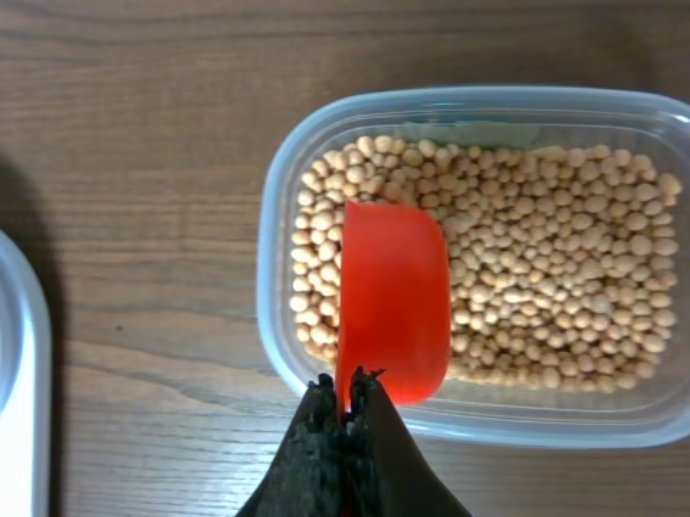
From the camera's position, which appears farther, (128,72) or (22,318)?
(128,72)

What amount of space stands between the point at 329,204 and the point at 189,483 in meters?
0.172

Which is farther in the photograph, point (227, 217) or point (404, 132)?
point (227, 217)

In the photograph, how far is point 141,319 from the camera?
248 millimetres

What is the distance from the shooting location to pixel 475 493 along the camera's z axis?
0.736 feet

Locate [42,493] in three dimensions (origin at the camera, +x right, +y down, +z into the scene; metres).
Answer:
(-0.157, 0.122, 0.236)

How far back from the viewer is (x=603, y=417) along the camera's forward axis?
15.5cm

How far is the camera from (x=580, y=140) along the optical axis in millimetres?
172

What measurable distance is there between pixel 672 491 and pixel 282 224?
212 millimetres

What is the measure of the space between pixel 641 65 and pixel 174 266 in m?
0.250

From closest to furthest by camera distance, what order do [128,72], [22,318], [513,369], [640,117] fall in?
[640,117]
[513,369]
[22,318]
[128,72]

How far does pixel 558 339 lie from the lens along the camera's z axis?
0.182 metres

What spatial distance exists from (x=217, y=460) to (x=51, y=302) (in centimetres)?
12.8

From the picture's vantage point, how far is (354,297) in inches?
4.86

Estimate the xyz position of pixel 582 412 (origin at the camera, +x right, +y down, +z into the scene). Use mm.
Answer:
(80, 52, 159)

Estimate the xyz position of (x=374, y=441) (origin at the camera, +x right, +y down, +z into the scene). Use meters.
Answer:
(0.004, 0.027, 0.069)

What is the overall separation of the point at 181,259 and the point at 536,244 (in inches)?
6.84

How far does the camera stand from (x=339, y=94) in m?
0.238

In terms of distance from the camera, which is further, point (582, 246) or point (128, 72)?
point (128, 72)

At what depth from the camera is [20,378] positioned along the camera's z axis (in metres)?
0.230

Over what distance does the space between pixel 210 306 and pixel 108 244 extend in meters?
0.068

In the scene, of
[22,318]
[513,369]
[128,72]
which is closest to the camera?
[513,369]

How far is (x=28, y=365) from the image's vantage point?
0.231 meters
